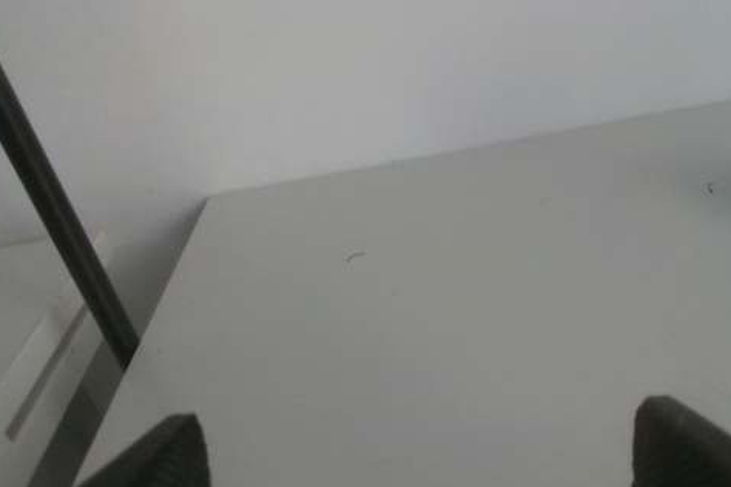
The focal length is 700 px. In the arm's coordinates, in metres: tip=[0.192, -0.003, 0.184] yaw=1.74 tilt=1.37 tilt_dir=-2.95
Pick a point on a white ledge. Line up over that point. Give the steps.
White ledge: pixel (17, 392)
Where the gripper would land: below the image
Error right in the image ~ -0.293 m
Error up in the image ~ 0.275 m
Image right, in the arm's axes = (cos(yaw), sin(yaw)) = (cos(1.74), sin(1.74)) = (-0.168, 0.986)
Image up, in the arm's axes = (-sin(yaw), cos(yaw)) = (-0.986, -0.168)
Move = error right * image right + error up * image up = -0.293 * (-0.168, 0.986) + 0.275 * (-0.986, -0.168) = (-0.222, -0.335) m
Target = tip + move = (0.192, -0.003) + (-0.222, -0.335) = (-0.030, -0.338) m
Length of the move = sqrt((-0.222)**2 + (-0.335)**2) = 0.402 m
Already lined up (within 0.02 m)? 0.402 >= 0.02, so no
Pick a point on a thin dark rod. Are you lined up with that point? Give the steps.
Thin dark rod: pixel (36, 184)
Where the gripper would land: below the image
Error right in the image ~ -0.227 m
Error up in the image ~ 0.293 m
Image right, in the arm's axes = (cos(yaw), sin(yaw)) = (cos(1.74), sin(1.74)) = (-0.168, 0.986)
Image up, in the arm's axes = (-sin(yaw), cos(yaw)) = (-0.986, -0.168)
Move = error right * image right + error up * image up = -0.227 * (-0.168, 0.986) + 0.293 * (-0.986, -0.168) = (-0.251, -0.273) m
Target = tip + move = (0.192, -0.003) + (-0.251, -0.273) = (-0.059, -0.276) m
Length of the move = sqrt((-0.251)**2 + (-0.273)**2) = 0.371 m
Lined up (within 0.02 m)? 0.371 >= 0.02, so no
